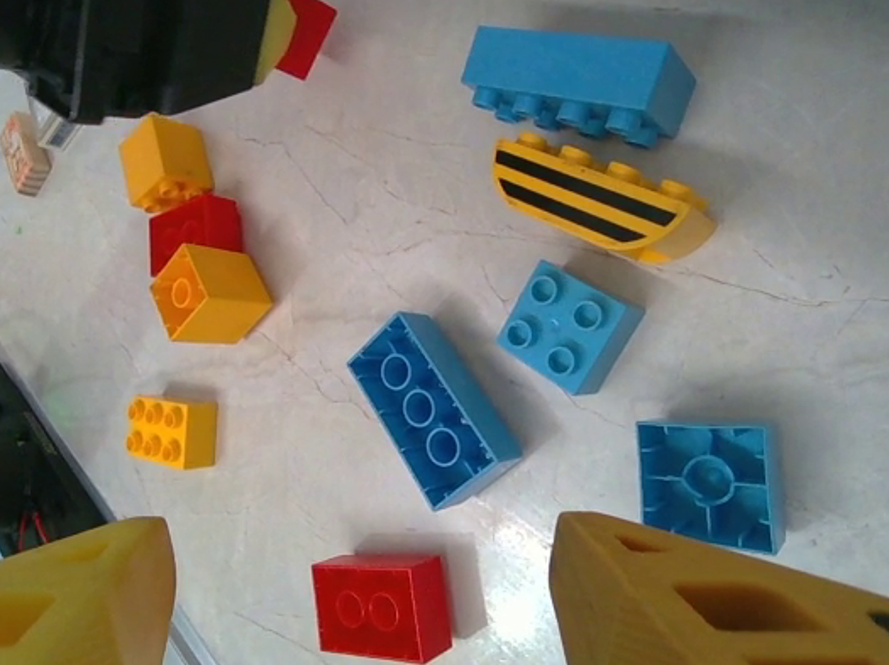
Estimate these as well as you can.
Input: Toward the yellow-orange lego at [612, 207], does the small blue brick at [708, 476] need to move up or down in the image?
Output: Up.
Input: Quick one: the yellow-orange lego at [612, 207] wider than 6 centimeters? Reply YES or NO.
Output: NO.
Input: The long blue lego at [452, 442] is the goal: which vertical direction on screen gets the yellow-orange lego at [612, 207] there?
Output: Down.
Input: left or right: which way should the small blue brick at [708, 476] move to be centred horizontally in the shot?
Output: Left.
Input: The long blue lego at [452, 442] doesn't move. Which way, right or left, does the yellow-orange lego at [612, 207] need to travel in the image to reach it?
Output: Left.
